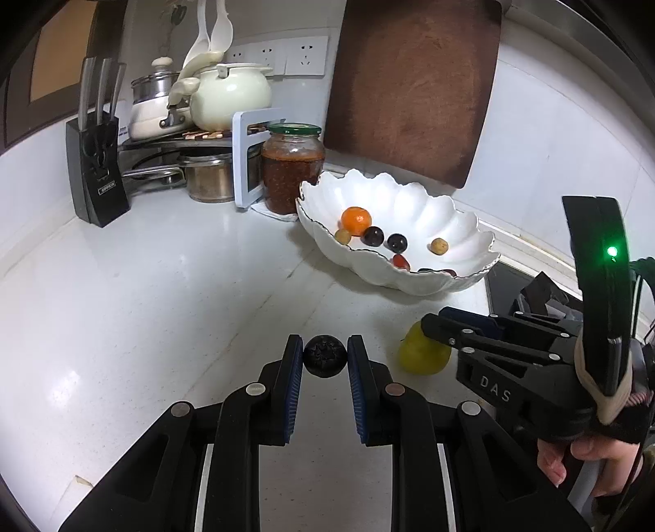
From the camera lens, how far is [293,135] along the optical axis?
321 mm

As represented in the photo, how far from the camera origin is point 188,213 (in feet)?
1.27

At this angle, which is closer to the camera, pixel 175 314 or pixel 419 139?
pixel 175 314

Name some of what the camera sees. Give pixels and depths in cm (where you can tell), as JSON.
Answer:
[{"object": "small dark round fruit", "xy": [325, 360], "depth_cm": 11.7}, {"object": "black knife block", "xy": [95, 180]}, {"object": "bowl", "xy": [409, 282], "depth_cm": 23.3}, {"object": "apple", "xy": [421, 360], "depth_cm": 18.4}, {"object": "brown cutting board", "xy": [414, 85], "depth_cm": 29.9}]

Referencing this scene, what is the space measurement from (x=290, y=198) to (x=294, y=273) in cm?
14.7

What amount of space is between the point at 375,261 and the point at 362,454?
0.16m

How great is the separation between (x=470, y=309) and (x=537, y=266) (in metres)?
0.28

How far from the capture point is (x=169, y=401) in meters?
0.16

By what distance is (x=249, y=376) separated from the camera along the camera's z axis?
0.19 metres

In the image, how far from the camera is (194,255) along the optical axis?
0.30 metres

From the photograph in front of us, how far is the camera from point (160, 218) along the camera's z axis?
1.220 feet

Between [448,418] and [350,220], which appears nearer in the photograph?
[448,418]

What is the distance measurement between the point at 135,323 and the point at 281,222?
259 millimetres

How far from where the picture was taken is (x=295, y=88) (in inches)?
15.59

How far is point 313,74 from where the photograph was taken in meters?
0.36

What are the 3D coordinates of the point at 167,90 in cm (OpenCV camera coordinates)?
(-31.7, -38.0, 32.5)

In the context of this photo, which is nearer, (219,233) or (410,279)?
(410,279)

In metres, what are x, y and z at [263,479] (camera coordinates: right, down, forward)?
(-0.042, 0.138, 0.128)
